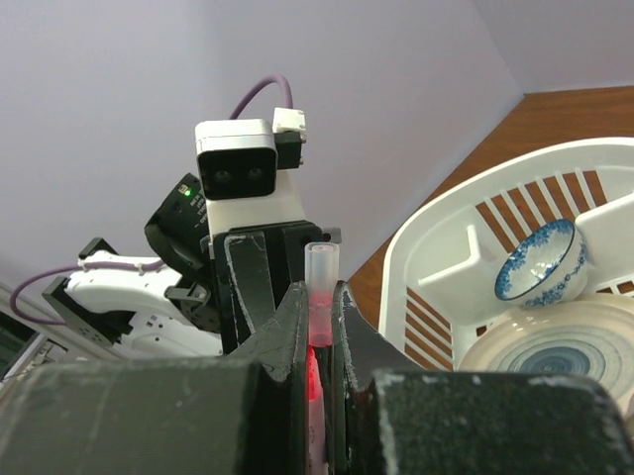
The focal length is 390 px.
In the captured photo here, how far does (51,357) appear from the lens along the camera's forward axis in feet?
3.16

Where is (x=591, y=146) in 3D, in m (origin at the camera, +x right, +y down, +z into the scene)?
(0.283, -0.103, 0.408)

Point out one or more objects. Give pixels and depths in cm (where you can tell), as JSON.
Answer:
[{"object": "clear pinkish cap", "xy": [321, 282]}, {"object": "blue-patterned bowl", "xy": [540, 262], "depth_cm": 48.8}, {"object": "plate", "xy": [555, 356], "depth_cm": 39.2}]

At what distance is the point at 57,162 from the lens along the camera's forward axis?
26.17 inches

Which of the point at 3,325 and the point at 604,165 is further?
the point at 3,325

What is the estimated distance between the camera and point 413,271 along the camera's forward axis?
0.54 meters

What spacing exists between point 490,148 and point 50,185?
85.4cm

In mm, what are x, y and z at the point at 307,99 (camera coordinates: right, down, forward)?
(-34, -282, 759)

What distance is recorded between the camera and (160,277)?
40.2cm

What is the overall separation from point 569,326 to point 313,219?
52.9cm

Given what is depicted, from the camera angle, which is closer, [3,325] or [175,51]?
[175,51]

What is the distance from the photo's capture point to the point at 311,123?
30.54 inches

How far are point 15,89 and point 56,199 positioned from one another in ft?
0.60

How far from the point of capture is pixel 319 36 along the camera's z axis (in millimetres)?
731

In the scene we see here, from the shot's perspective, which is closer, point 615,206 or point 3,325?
point 615,206

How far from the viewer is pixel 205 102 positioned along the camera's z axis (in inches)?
27.78

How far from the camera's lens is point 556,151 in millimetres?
438

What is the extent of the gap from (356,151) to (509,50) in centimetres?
39.6
